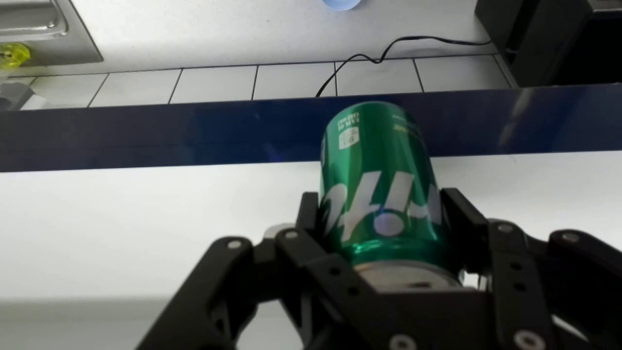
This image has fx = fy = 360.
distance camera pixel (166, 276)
0.393 meters

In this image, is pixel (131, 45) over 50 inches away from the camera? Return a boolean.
false

